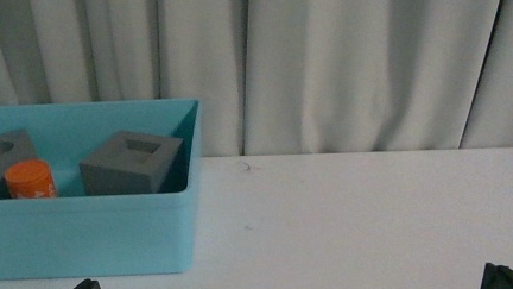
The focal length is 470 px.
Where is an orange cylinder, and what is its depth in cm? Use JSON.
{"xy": [30, 178], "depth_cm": 49.4}
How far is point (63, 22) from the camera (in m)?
0.585
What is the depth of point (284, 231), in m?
0.552
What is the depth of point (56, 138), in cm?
64.9
